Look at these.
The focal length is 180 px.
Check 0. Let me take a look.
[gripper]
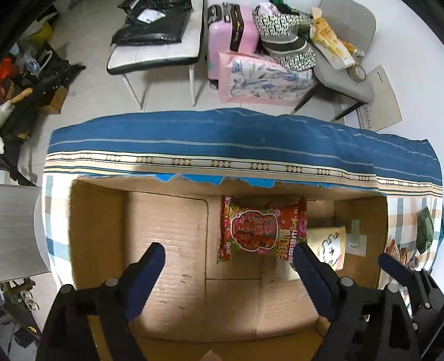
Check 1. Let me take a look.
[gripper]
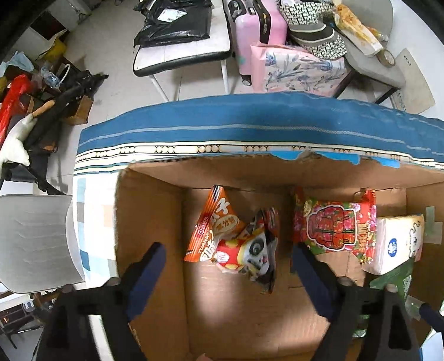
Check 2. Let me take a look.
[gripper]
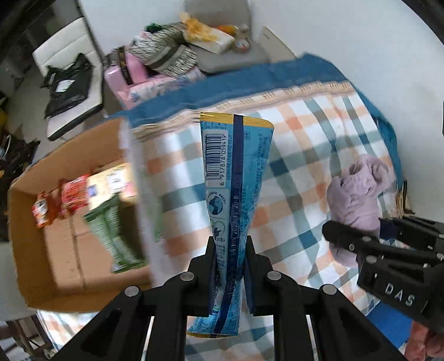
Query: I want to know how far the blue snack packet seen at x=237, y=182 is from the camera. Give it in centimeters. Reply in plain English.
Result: It's 8.9 centimetres away.
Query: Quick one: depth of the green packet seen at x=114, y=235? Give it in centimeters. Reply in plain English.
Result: Around 21.8 centimetres.
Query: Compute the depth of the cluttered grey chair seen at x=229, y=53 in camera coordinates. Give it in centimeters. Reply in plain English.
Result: 82.7 centimetres or so.
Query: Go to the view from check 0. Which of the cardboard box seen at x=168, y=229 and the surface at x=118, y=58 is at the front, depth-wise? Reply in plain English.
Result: The cardboard box seen at x=168, y=229 is nearer the lens.
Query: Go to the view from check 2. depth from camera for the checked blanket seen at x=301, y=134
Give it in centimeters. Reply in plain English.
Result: The checked blanket seen at x=301, y=134 sits about 33.5 centimetres away.
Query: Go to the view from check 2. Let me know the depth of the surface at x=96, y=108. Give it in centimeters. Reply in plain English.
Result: Around 72.9 centimetres.
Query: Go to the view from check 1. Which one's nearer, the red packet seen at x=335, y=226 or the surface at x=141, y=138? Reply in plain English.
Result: The red packet seen at x=335, y=226 is nearer.
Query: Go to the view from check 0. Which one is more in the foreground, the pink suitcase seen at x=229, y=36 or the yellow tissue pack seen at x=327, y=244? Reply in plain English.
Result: The yellow tissue pack is closer.
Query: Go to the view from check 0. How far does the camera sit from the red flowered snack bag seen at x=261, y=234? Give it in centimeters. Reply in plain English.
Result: Depth: 19.5 centimetres.
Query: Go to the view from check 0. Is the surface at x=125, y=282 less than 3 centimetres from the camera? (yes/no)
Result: no
